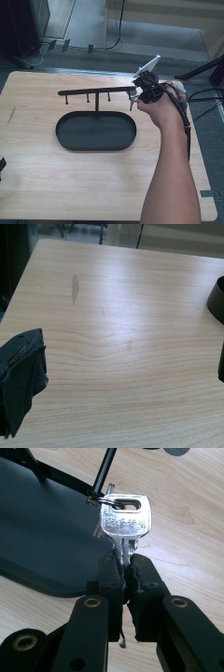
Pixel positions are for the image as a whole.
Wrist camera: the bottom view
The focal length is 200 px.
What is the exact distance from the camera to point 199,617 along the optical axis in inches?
2.56

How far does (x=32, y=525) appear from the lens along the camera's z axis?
279mm

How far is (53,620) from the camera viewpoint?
281 mm

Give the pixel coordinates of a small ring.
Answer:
[105,500]

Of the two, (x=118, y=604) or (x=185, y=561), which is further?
(x=185, y=561)

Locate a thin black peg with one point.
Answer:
(105, 468)

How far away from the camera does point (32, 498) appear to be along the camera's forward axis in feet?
0.92

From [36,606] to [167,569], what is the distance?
0.19 m

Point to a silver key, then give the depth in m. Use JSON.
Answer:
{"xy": [125, 525], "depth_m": 0.113}

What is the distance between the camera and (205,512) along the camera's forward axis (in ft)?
1.01

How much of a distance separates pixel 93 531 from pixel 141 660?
19.7 cm

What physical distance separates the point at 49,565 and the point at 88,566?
5.3 cm

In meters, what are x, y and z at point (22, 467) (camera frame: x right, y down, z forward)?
(-0.125, -0.130, 0.279)

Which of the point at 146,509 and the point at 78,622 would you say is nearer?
the point at 78,622

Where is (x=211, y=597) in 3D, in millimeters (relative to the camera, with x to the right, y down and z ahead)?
(148, 57, 306)

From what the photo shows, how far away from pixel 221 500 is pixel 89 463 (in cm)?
20.6

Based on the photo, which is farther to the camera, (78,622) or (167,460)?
(167,460)

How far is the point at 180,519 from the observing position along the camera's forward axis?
0.996 feet

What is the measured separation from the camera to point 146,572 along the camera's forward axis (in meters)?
0.09

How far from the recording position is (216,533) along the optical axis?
0.31 metres
